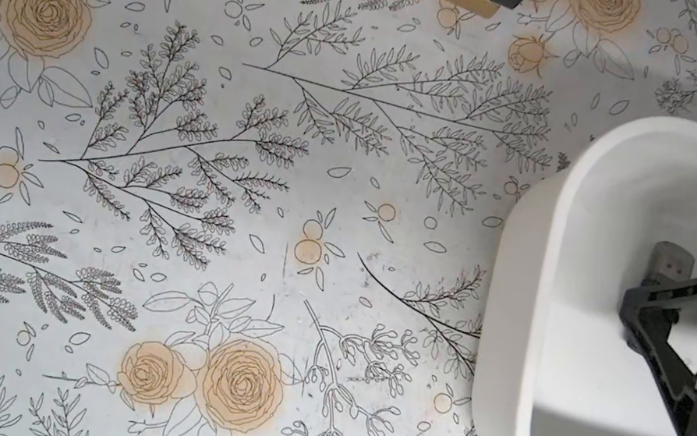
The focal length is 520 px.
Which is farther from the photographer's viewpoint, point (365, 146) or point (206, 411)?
point (365, 146)

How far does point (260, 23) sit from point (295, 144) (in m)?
0.056

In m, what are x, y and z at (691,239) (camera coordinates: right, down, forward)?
(0.171, 0.011, 0.289)

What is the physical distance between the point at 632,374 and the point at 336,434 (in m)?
0.150

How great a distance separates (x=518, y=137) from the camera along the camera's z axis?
0.901 feet

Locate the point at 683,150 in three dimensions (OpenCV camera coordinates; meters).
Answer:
(0.134, -0.025, 0.234)

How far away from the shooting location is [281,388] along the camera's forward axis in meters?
0.235

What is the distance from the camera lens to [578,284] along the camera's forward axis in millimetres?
271

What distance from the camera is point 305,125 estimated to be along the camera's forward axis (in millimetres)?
250

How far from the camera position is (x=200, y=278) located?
0.760ft

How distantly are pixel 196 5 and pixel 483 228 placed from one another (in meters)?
0.169

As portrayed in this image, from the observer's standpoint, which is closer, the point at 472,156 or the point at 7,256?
the point at 7,256

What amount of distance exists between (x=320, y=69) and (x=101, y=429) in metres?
0.184

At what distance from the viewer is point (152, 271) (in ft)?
0.743

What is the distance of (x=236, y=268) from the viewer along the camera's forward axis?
0.774 feet

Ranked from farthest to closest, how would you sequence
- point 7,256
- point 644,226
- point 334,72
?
1. point 644,226
2. point 334,72
3. point 7,256

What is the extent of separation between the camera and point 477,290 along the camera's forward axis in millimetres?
263

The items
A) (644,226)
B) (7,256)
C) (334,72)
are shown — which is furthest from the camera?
(644,226)

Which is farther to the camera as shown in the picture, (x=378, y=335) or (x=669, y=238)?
(x=669, y=238)

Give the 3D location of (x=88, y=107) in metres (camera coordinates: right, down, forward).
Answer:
(-0.118, -0.047, 0.227)

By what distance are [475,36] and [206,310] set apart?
182 millimetres

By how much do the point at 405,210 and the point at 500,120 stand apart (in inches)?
2.55

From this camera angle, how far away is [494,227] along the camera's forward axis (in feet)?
0.879
